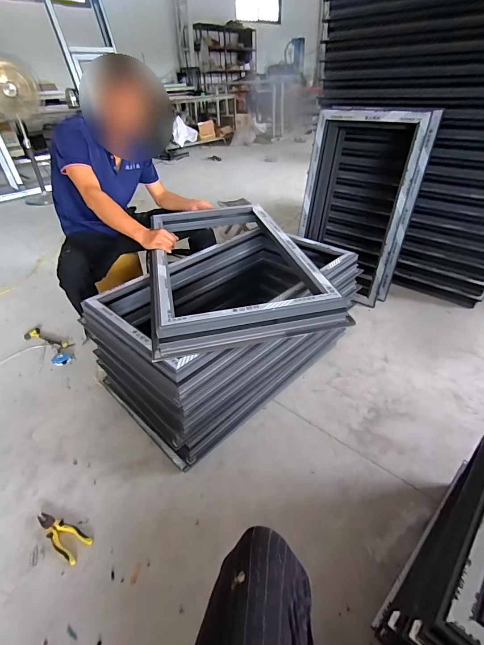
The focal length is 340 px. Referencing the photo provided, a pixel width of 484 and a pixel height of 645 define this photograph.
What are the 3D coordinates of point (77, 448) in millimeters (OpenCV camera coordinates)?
(-584, 449, 1207)

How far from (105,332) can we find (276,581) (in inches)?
32.66

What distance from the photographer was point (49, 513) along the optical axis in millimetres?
1016

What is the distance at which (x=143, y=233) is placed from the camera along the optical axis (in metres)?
1.231

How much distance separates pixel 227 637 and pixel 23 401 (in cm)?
133.2

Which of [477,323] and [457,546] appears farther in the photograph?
[477,323]

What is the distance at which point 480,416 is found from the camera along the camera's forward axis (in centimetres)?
120.1

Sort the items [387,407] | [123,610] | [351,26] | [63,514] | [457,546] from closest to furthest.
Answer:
1. [457,546]
2. [123,610]
3. [63,514]
4. [387,407]
5. [351,26]

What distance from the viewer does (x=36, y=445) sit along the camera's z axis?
1219mm

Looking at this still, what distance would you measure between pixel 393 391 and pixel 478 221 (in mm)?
976

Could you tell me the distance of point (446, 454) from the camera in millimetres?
1100

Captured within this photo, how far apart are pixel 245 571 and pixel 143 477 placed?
753 millimetres

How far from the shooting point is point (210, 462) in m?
1.132

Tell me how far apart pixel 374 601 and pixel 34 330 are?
1.793 metres

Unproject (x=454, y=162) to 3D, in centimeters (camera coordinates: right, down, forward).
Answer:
(99.5, -75.1, 158.9)

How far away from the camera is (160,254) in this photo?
3.781ft

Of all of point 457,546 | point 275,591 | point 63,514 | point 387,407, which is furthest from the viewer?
point 387,407

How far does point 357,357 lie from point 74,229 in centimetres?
140.9

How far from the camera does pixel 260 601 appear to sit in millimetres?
416

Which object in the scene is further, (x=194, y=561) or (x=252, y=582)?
(x=194, y=561)

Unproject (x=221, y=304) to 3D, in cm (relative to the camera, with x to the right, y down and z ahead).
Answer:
(-10.2, -9.0, 169.9)

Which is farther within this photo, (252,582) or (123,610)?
(123,610)

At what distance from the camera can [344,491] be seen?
40.19 inches
